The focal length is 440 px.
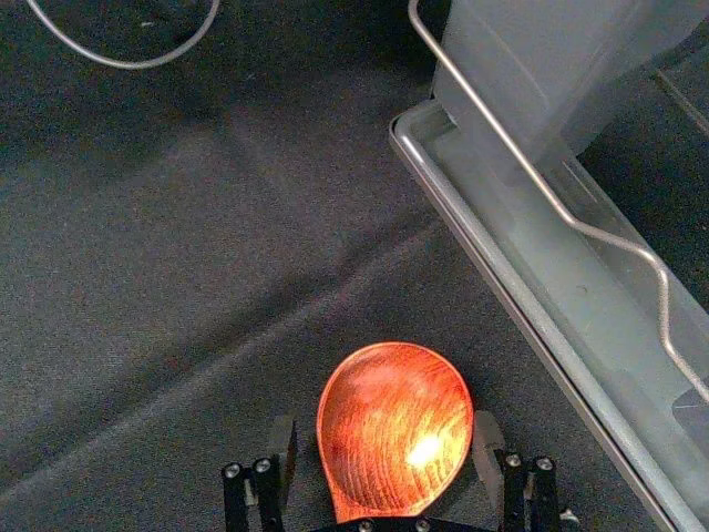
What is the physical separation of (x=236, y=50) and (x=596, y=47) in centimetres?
20.7

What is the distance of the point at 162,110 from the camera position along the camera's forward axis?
246 mm

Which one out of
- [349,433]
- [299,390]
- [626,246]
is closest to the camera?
[626,246]

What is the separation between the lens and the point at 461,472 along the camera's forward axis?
0.190 meters

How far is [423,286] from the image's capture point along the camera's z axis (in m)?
0.216

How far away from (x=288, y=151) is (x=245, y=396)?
0.129 m

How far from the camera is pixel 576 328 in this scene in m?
0.198

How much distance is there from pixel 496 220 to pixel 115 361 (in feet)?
0.642

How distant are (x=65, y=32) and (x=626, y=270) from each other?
34.0cm

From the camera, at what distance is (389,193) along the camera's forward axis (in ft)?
0.757

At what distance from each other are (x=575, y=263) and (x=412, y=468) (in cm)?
12.0

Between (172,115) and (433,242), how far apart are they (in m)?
0.162

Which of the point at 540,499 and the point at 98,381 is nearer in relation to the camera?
the point at 540,499

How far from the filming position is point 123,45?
259 mm

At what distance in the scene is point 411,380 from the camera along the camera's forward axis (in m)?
0.184

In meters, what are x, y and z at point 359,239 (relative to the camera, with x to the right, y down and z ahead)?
(0.003, -0.014, 0.224)

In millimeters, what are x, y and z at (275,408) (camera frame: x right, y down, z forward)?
(-36, 65, 200)

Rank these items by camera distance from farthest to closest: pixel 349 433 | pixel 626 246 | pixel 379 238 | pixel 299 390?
pixel 379 238 → pixel 299 390 → pixel 349 433 → pixel 626 246

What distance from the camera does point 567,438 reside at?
0.195 metres

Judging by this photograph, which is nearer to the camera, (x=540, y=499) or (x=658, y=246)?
(x=540, y=499)

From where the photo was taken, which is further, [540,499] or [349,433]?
[349,433]

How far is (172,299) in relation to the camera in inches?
8.50

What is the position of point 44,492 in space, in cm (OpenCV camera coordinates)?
(-13.5, 9.8, 18.9)
